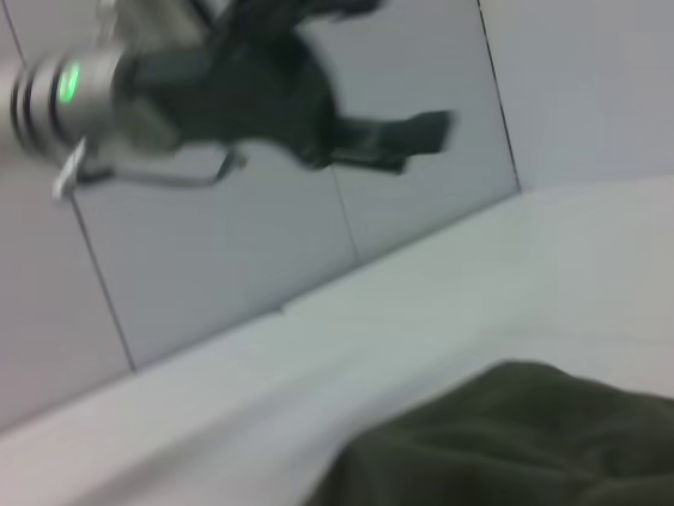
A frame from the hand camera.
Is the grey panelled wall at pixel (615, 64) less than 60 cm away from where the picture was taken? (yes/no)
Answer: no
Which is at less depth: pixel (576, 197) or pixel (225, 348)?
Answer: pixel (225, 348)
Camera distance of pixel (242, 72)? Roughly is fine.
Answer: roughly 43 cm
Let me know the depth of pixel (84, 5). Roughly is fine.
Answer: roughly 88 cm
How far does the camera sit from pixel (131, 204)? Roughly is fine.
Answer: roughly 92 cm
Need depth of pixel (242, 104) from the camera. Roughly is fine.
Answer: roughly 44 cm
Depth to pixel (673, 366), please. Roughly is fine.
Answer: roughly 51 cm
Estimate the distance that separates the grey panelled wall at pixel (615, 64) and pixel (131, 204). Roughly is fine.
Answer: roughly 75 cm
